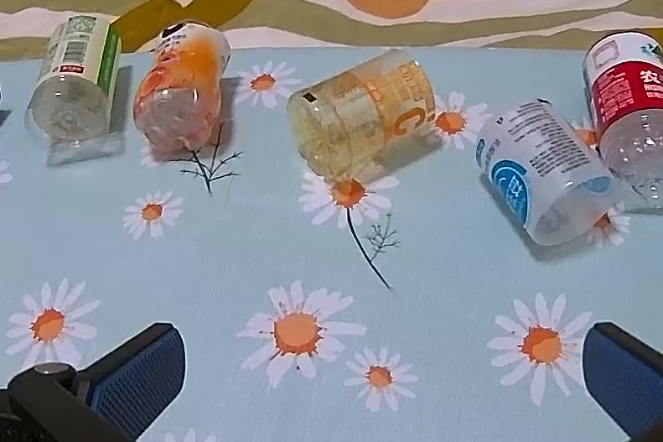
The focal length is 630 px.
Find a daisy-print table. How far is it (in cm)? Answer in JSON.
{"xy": [220, 254], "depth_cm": 36.9}
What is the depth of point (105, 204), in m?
0.395
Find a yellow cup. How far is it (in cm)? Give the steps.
Pixel: (362, 116)
Edge pixels: (344, 71), (381, 155)
Size in pixels = √((381 − 344)² + (155 − 71)²) = 92 px
Actual size ≈ 5.7 cm
Depth = focal length × actual size ÷ size in pixels = 630 × 5.7 ÷ 92 = 39.0 cm
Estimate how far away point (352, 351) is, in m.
0.327
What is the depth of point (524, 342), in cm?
32.8
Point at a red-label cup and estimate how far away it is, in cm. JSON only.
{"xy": [643, 120], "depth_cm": 36.4}
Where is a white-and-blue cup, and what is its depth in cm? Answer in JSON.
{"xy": [542, 174], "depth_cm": 33.8}
